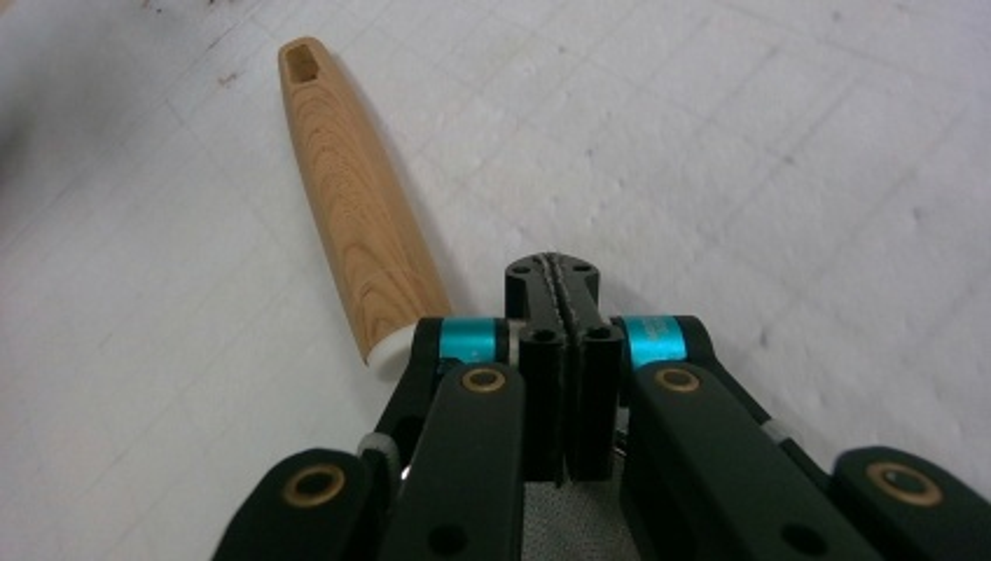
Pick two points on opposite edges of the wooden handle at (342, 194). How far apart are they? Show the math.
Actual size ~ 2.3 cm
Endpoints: (312, 206), (392, 175)
Size in pixels = sqrt((392 - 312)**2 + (206 - 175)**2) = 86 px
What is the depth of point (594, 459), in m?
0.08
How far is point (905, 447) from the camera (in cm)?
8.2
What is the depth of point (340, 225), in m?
0.13
